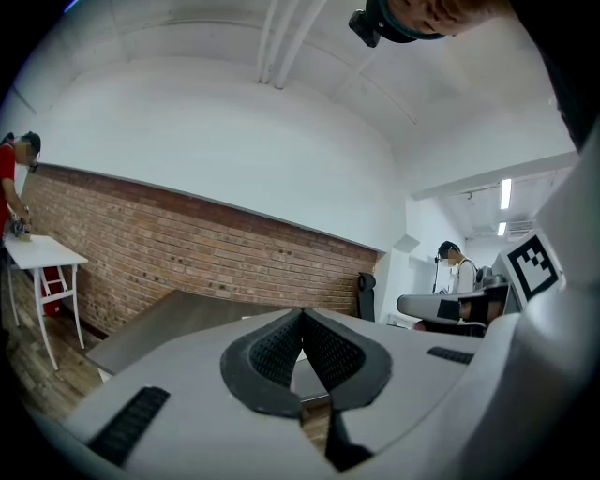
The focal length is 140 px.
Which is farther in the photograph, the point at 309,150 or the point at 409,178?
the point at 409,178

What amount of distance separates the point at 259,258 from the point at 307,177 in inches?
29.49

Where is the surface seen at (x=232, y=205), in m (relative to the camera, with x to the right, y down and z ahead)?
(-0.465, -0.233, 0.892)

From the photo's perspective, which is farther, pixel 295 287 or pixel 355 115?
pixel 355 115

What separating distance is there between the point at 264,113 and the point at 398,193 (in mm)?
1668

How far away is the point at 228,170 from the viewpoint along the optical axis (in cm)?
86.1

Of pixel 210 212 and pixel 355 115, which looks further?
pixel 355 115

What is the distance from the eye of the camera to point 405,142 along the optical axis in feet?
5.072

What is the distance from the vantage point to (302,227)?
3.672 ft

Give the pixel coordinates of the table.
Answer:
(159, 323)

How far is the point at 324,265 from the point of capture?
1.281 meters

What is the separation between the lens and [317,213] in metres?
1.115

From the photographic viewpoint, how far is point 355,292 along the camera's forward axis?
4.632ft

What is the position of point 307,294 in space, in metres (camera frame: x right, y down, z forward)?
(0.048, 0.481, 1.191)

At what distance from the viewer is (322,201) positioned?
1.143 m

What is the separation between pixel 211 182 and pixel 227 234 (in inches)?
15.19

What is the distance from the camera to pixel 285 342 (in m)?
0.086

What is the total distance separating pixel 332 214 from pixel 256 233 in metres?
0.642
